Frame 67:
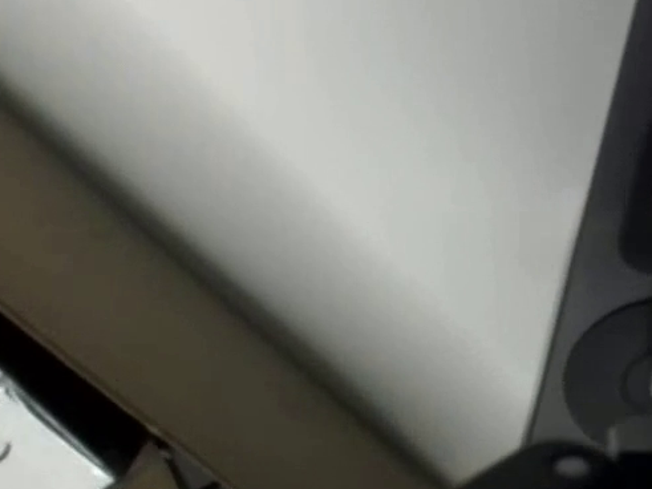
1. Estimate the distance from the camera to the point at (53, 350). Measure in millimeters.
157 millimetres
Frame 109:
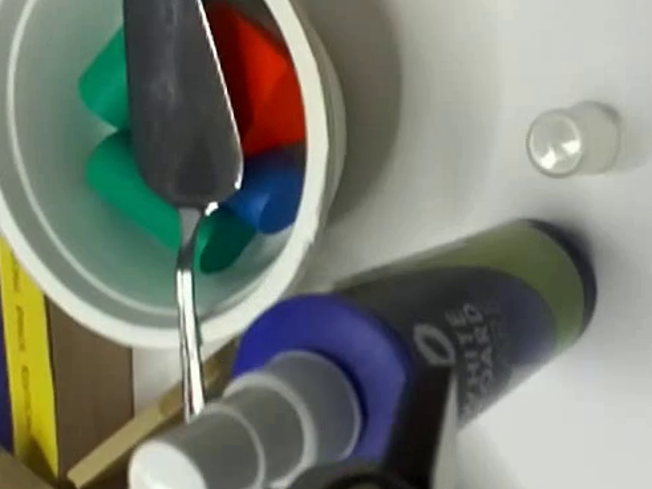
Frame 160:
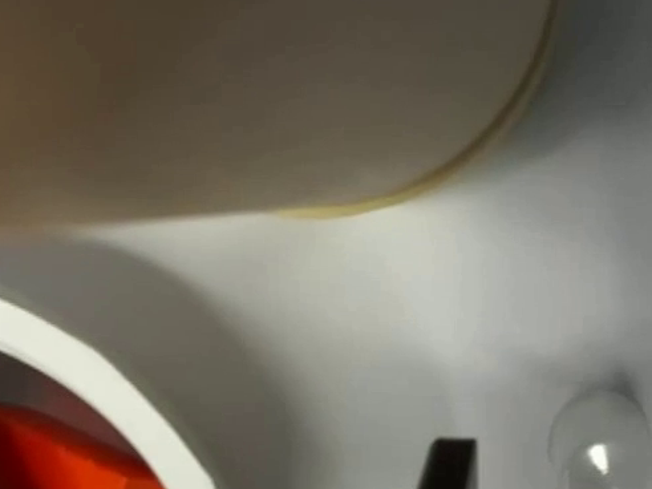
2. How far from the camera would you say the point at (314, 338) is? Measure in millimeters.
236 millimetres
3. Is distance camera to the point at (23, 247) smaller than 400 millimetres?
yes
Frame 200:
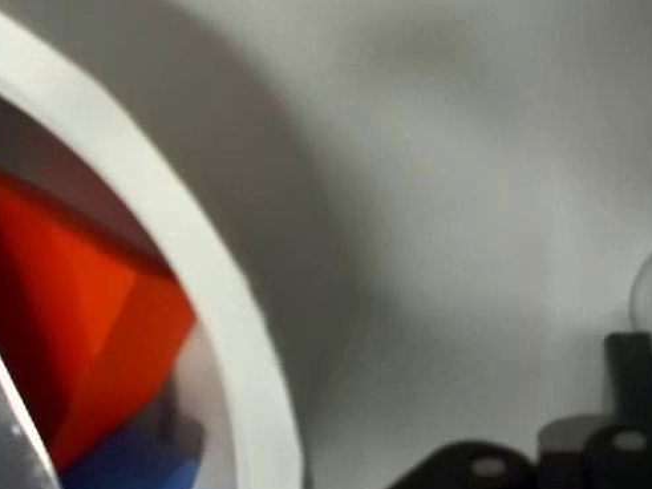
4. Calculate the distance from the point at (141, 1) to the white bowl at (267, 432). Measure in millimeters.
94 millimetres
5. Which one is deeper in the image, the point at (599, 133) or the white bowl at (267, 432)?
the point at (599, 133)
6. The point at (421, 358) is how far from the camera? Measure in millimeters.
192 millimetres
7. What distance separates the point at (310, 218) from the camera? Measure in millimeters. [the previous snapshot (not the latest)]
232 millimetres
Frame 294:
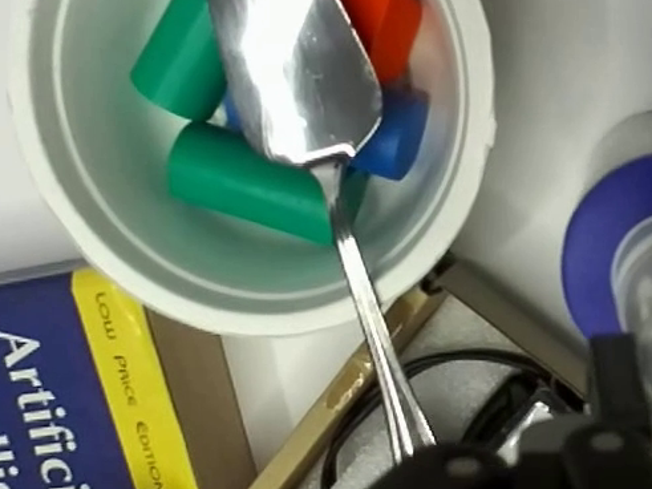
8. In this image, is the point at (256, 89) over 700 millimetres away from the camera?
no
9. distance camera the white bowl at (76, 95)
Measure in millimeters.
342 millimetres
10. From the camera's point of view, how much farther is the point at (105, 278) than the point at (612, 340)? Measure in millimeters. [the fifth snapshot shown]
198 millimetres
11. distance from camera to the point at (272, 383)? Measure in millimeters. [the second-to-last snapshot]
136 millimetres
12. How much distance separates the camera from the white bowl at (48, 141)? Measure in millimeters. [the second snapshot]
404 millimetres
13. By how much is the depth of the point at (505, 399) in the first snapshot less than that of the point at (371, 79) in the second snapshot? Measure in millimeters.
173 millimetres
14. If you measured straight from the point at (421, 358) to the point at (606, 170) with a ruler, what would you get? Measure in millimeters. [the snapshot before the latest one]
51 millimetres
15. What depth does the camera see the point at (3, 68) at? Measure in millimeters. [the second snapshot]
394 millimetres
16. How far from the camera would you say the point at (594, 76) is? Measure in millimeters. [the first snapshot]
165 millimetres
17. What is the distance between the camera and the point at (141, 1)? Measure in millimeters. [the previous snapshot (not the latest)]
194 millimetres
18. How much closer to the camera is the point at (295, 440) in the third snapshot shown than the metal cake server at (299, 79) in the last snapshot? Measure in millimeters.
67 millimetres
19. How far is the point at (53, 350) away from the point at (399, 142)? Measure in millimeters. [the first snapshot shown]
66 millimetres
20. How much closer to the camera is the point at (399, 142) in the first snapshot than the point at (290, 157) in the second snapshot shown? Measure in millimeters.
187 millimetres
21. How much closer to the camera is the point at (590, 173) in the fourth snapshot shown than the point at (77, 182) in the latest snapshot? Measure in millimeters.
160 millimetres
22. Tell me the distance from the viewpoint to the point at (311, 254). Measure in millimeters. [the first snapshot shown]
191 millimetres
